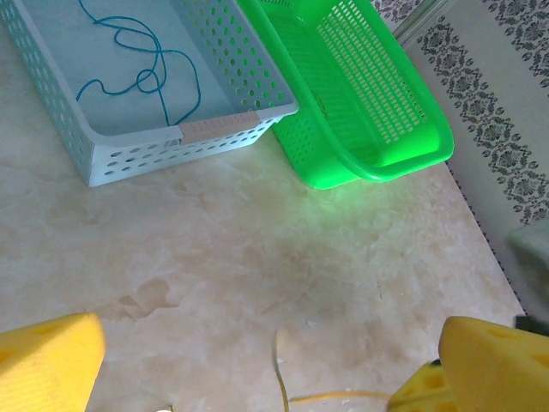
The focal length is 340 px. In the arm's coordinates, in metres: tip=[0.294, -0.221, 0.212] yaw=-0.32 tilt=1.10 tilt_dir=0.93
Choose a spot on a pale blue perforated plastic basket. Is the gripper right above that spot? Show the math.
Pale blue perforated plastic basket: at (214, 129)
Where the gripper would land: (123, 380)
Offset right in the picture: about 0.014 m
Offset up in the picture: about 0.175 m
Picture right, in the arm's axes = (cos(yaw), sin(yaw)) = (cos(-0.32), sin(-0.32)) = (0.949, -0.315)
Picture up, in the arm's axes = (-sin(yaw), cos(yaw)) = (0.315, 0.949)
Move = offset right * picture right + offset up * picture up = 0.014 * (0.949, -0.315) + 0.175 * (0.315, 0.949) = (0.068, 0.162) m
Target = tip + move = (0.294, -0.221) + (0.068, 0.162) = (0.362, -0.059) m
Length of the move = sqrt(0.068^2 + 0.162^2) = 0.176 m
Lined up (within 0.02 m)? 0.176 >= 0.02, so no
